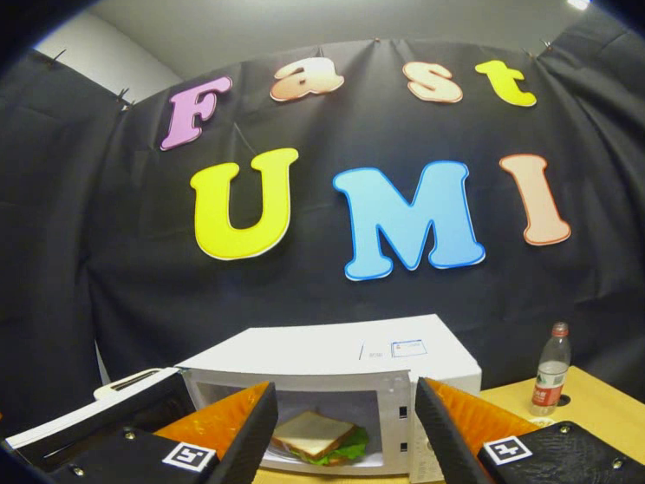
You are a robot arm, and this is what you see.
1. Quick one: depth of the microwave oven at pixel (338, 384)? Round it. Answer in a sentence.
Its depth is about 10in.
2. Camera-wise, the surface at (536, 243) or the surface at (184, 133), which is closer? Answer in a sentence.
Pretty sure it's the surface at (536, 243).
3. Estimate depth: the surface at (116, 224). Round it. Tell me briefly.
Estimated at 30in.
4. Could you estimate how far the surface at (220, 419) is from the camera? Round it. Tell me briefly.
About 4in.
5. If I'm looking through this camera, how far away is the surface at (159, 408)? Round it. Tell me briefly.
10in.
6. In terms of distance to the camera, which is greater: the surface at (143, 437) or the surface at (444, 173)? Answer in a sentence.
I think the surface at (444, 173).
7. how far apart the microwave oven at pixel (338, 384) and the surface at (184, 133)
Round it. Answer in a sentence.
I'd say 37in.
